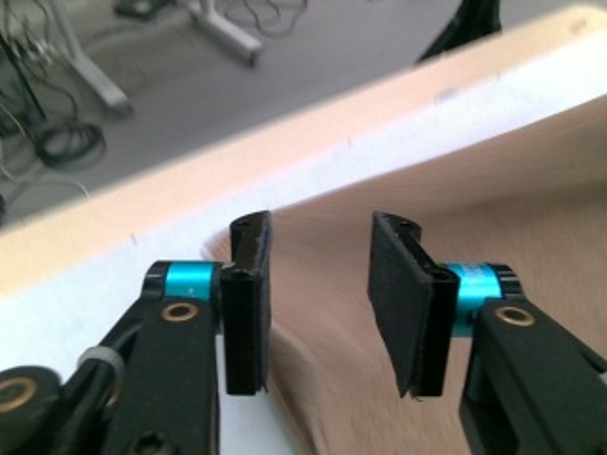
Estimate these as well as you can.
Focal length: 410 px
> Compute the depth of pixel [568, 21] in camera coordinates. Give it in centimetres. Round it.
about 54 centimetres
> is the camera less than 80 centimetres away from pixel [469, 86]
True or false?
true
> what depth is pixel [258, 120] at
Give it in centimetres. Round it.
about 140 centimetres
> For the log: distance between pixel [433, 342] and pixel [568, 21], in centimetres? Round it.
about 62 centimetres
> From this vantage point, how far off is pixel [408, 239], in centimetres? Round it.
about 9 centimetres
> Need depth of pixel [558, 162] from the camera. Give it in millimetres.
about 291 millimetres
